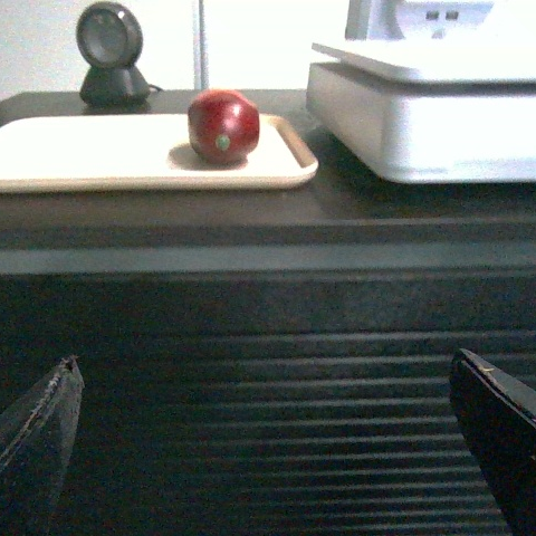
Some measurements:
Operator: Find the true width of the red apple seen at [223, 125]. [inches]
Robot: The estimated width of the red apple seen at [223, 125] is 2.3in.
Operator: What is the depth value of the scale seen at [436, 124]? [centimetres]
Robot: The camera is separated from the scale seen at [436, 124] by 28.1cm.
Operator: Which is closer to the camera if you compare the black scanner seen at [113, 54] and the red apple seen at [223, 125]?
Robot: Looking at the black scanner seen at [113, 54] and the red apple seen at [223, 125], what sits nearer the lens is the red apple.
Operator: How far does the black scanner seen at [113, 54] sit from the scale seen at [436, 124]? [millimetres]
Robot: The segment joining the scale seen at [436, 124] and the black scanner seen at [113, 54] has a length of 519mm.
